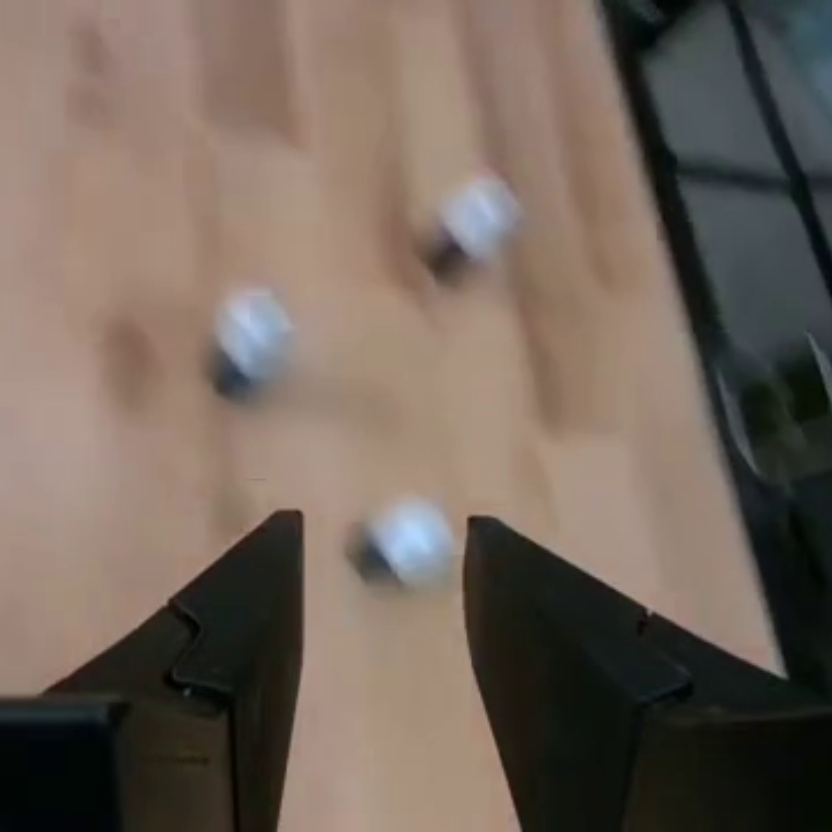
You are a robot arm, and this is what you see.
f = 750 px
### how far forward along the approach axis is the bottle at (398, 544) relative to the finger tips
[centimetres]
Around 9.5 centimetres

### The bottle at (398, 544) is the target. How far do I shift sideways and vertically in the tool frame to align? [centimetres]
Right 0.9 centimetres, down 5.1 centimetres

